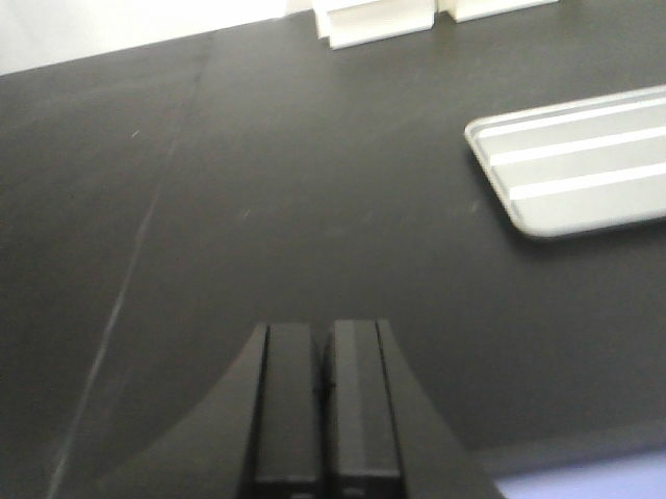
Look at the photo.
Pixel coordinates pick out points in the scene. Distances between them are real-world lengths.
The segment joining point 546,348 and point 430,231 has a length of 10.9 centimetres.
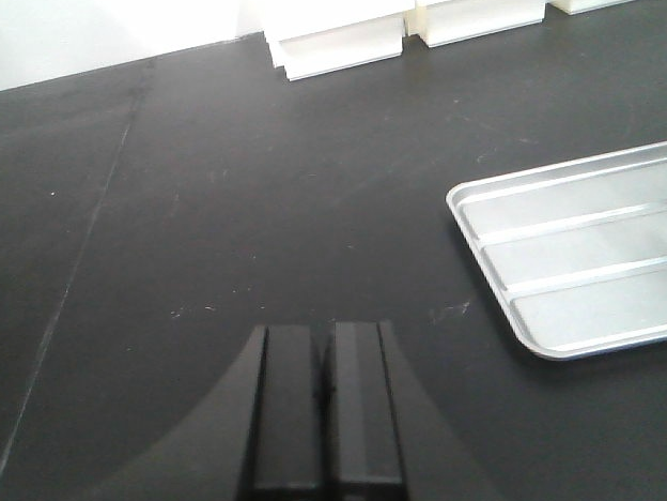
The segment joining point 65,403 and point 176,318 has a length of 7.2 centimetres.
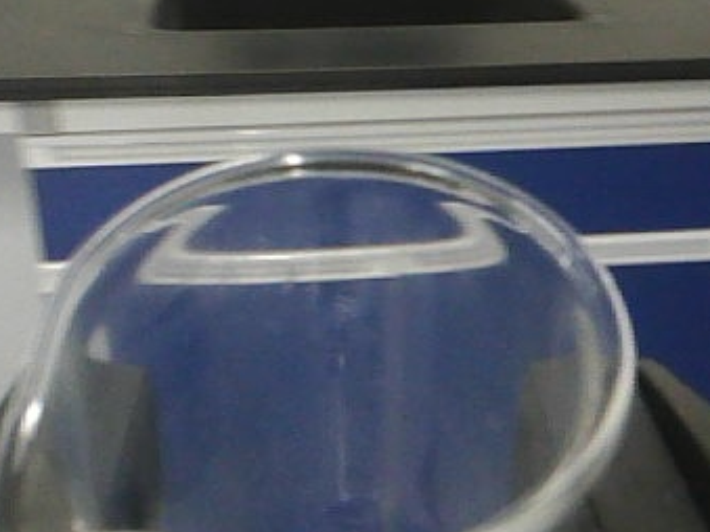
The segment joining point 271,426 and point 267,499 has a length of 0.9 centimetres.
